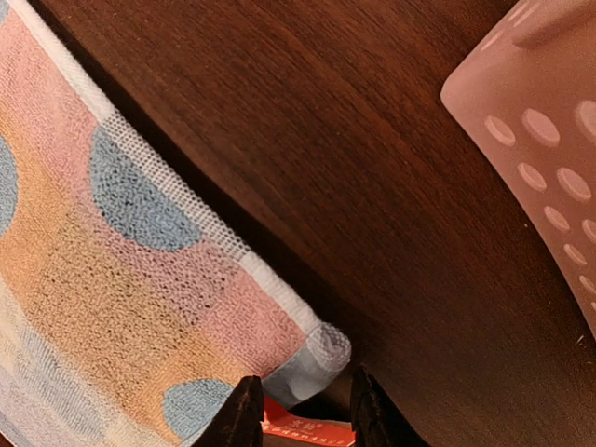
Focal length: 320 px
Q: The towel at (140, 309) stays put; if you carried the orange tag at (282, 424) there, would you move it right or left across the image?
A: left
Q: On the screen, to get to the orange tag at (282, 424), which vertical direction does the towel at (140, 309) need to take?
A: down
